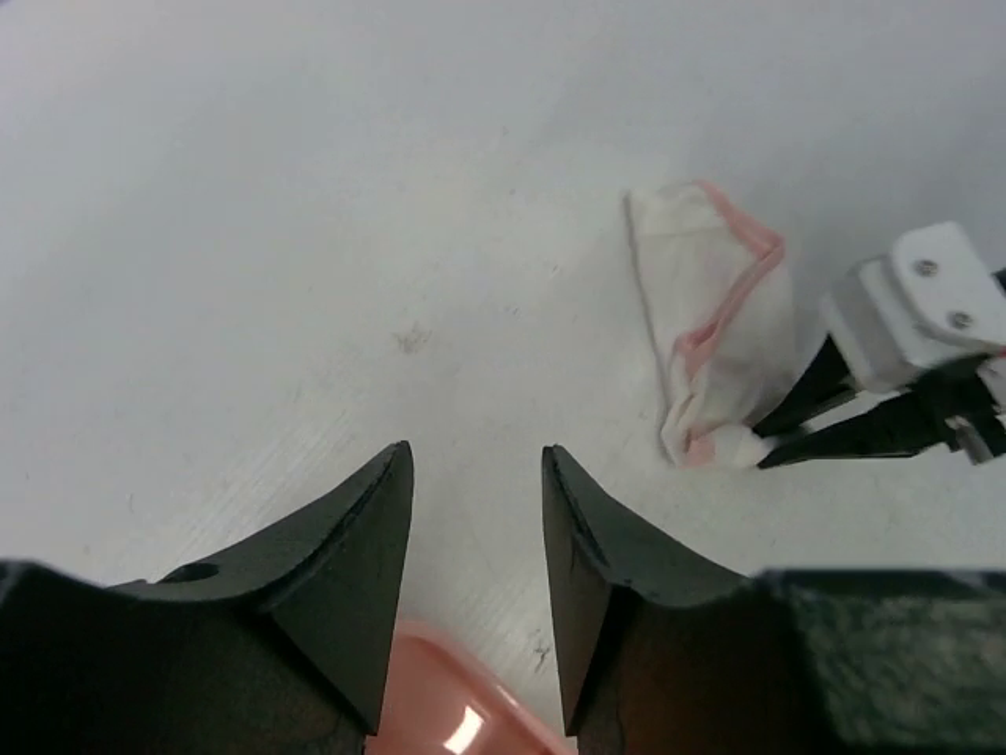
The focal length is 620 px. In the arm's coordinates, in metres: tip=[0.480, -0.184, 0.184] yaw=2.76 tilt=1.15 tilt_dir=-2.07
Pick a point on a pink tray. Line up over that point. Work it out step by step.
Pink tray: at (448, 707)
Going straight down, the gripper lands at: (406, 498)
Gap right in the image ~ 0.024 m
Gap up in the image ~ -0.096 m
Image right, in the arm's axes = (cos(yaw), sin(yaw)) = (cos(2.76), sin(2.76)) = (-0.928, 0.372)
Image up, in the arm's axes = (-sin(yaw), cos(yaw)) = (-0.372, -0.928)
Move = gap right * image right + gap up * image up = 0.024 * (-0.928, 0.372) + (-0.096) * (-0.372, -0.928) = (0.013, 0.098) m
Goal = tip + move = (0.480, -0.184) + (0.013, 0.098) = (0.493, -0.086) m
Length of the move = sqrt(0.013**2 + 0.098**2) = 0.099 m
Already lined up (within 0.02 m)? 0.099 >= 0.02, so no
